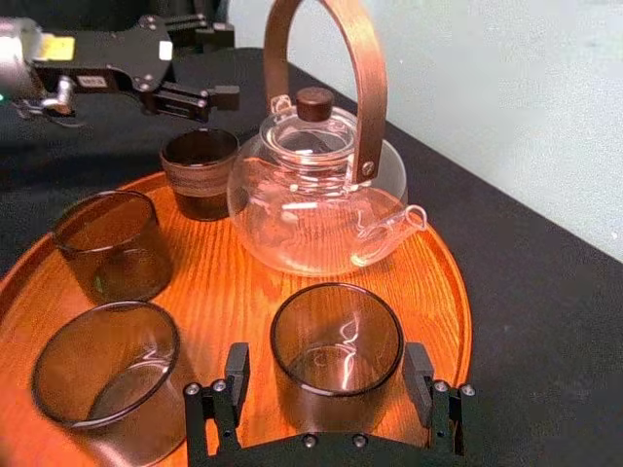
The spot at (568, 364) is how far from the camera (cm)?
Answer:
24.7 cm
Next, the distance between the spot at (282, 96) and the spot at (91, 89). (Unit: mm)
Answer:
153 mm
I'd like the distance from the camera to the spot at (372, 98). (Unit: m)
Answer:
0.213 m
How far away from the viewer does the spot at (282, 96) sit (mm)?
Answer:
315 mm
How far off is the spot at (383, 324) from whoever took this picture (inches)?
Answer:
7.4 in
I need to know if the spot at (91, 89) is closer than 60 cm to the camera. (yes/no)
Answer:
yes
